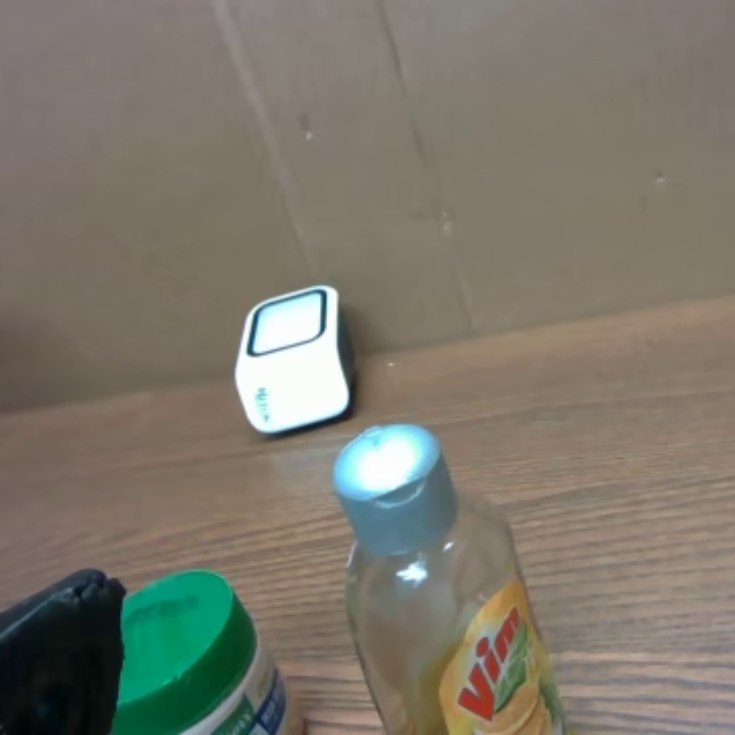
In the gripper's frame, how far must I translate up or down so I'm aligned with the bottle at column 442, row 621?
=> Down 7.2 centimeters
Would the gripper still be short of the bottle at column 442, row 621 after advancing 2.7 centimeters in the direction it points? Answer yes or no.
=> Yes
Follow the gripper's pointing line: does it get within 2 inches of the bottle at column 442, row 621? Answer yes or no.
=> No
